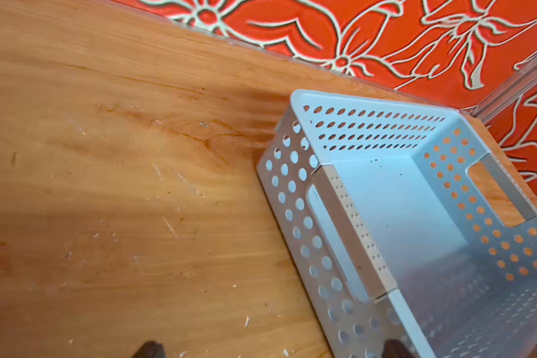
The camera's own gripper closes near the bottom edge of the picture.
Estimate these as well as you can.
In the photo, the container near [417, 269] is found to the right of the gripper.
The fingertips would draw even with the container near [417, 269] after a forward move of 0.19 metres.
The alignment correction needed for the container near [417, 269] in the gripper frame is 0.14 metres to the right and 0.15 metres down.
